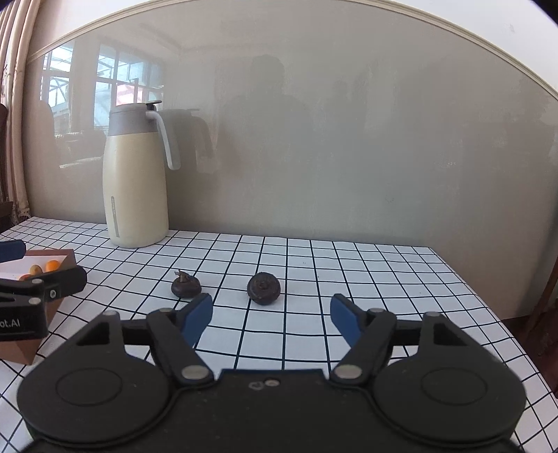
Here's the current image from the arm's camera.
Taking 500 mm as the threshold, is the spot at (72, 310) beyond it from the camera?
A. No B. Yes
A. No
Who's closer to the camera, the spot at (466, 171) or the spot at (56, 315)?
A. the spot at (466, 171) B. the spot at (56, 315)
B. the spot at (56, 315)
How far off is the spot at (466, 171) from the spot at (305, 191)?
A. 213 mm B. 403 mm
B. 403 mm
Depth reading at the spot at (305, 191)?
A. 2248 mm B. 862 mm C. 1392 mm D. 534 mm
D. 534 mm
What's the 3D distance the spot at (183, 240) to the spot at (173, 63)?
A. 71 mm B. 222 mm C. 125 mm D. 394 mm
D. 394 mm
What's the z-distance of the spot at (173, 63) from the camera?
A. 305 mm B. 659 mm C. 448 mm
C. 448 mm
